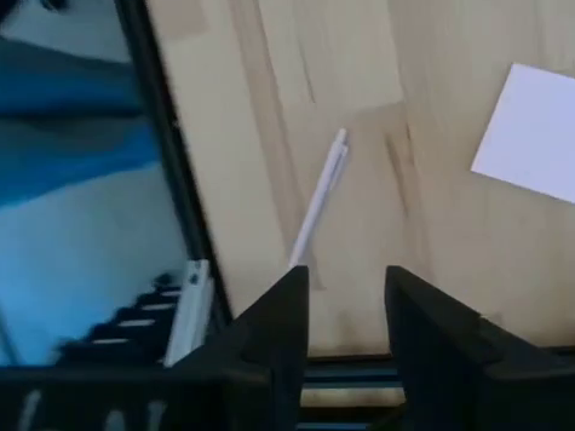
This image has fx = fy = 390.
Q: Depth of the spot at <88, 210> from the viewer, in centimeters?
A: 133cm
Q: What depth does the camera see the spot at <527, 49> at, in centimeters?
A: 24cm
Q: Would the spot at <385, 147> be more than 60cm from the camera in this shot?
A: no
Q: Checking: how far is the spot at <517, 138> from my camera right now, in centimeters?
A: 26cm
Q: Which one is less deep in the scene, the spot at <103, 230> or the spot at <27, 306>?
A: the spot at <103, 230>
